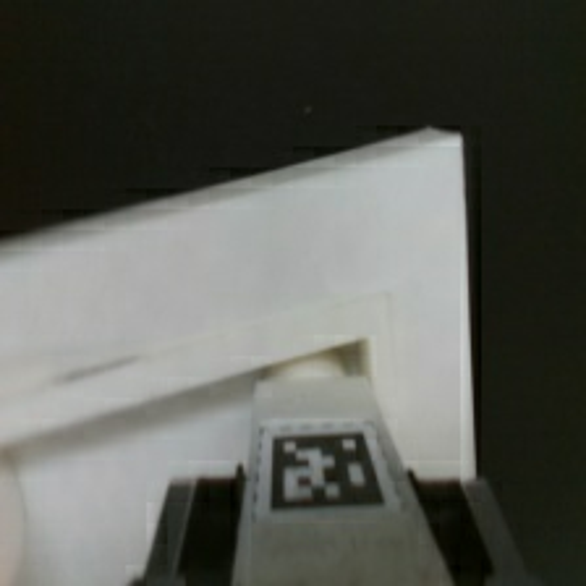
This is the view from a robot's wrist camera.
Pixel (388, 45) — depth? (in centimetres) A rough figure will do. About 13 centimetres from the camera.
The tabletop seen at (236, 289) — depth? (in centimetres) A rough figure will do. About 11 centimetres from the camera.
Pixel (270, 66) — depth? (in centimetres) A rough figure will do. About 13 centimetres from the camera.
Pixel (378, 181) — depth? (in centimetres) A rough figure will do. About 11 centimetres from the camera.
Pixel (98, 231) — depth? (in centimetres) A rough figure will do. About 11 centimetres from the camera.
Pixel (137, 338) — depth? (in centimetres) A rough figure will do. About 11 centimetres from the camera.
